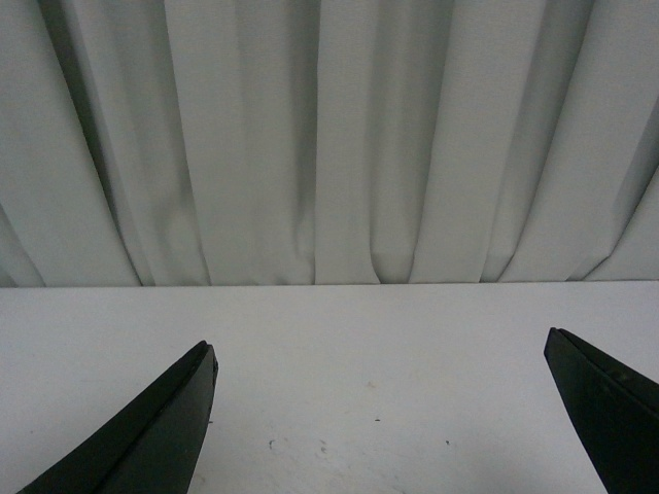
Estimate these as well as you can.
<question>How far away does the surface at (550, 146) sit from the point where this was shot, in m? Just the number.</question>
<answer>0.448</answer>
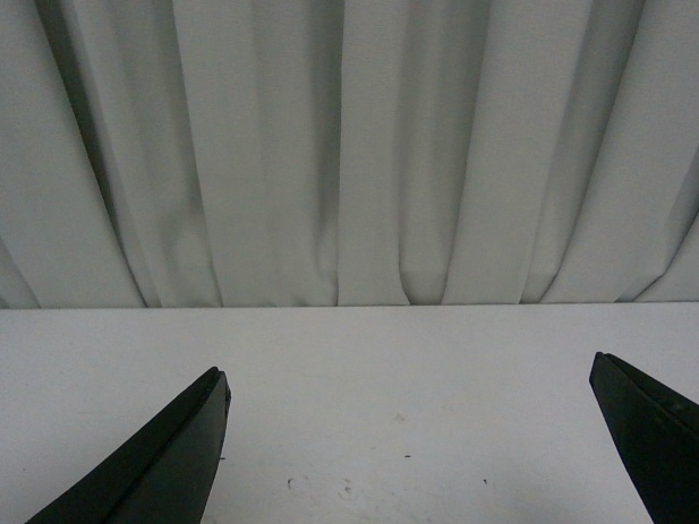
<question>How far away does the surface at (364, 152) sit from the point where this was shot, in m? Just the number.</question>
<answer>0.419</answer>
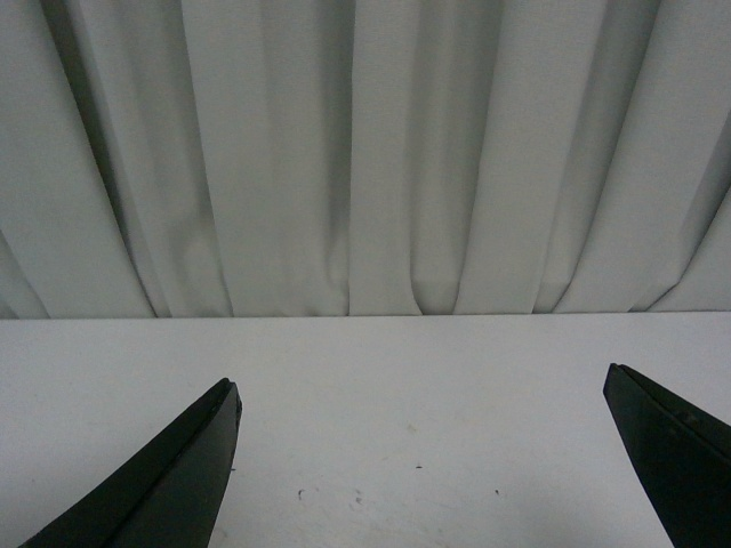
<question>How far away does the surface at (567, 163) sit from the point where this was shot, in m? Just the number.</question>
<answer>0.435</answer>
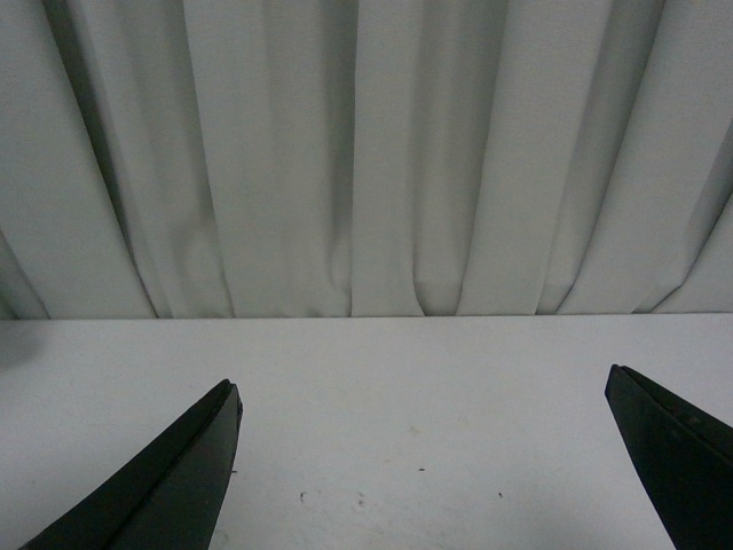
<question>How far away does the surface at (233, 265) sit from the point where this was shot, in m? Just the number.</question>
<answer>0.500</answer>
